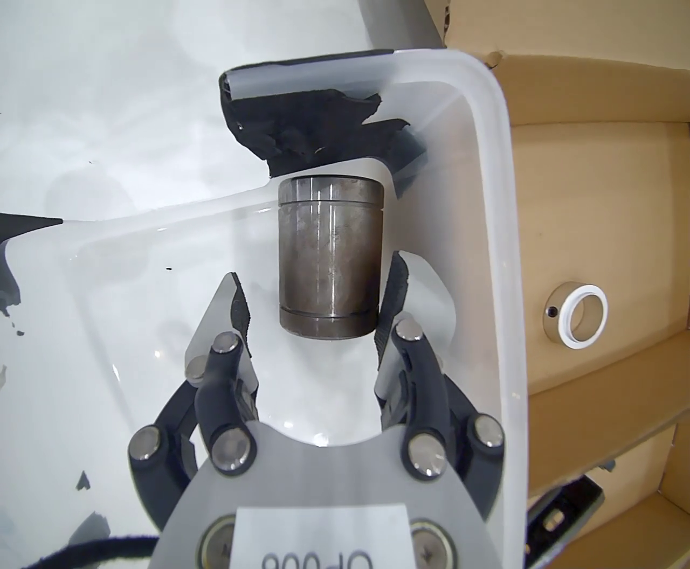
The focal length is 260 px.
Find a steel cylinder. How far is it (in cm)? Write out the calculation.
Pixel: (329, 218)
Opposite edges: (331, 176), (331, 339)
Apparent span = 339 - 176 = 163 px
Actual span ~ 6.8 cm
Depth = focal length * actual span / apparent span = 260 * 6.8 / 163 = 10.8 cm
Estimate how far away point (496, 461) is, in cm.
6.2
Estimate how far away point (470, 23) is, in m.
0.09
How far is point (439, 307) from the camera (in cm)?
9.2
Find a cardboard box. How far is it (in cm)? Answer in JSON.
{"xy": [595, 80], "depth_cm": 11.4}
